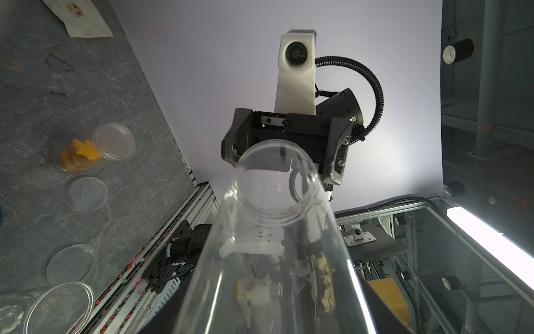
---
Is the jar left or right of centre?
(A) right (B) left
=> (B)
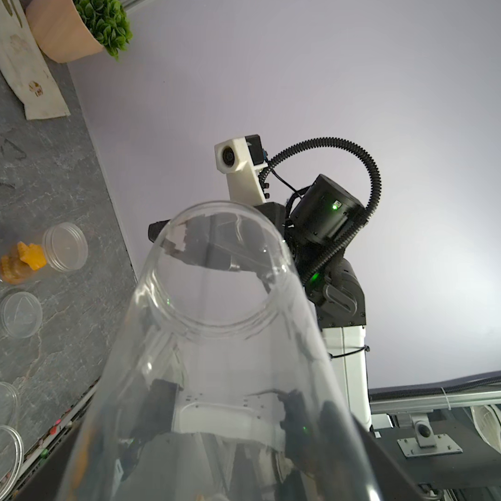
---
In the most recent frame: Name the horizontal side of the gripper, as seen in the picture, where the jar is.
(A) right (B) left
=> (B)
